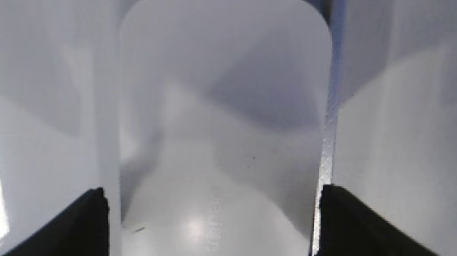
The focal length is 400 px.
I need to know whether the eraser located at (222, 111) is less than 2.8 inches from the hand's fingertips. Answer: Yes
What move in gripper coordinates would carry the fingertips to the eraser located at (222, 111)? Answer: Right 0.1 inches; up 1.1 inches; forward 0.6 inches
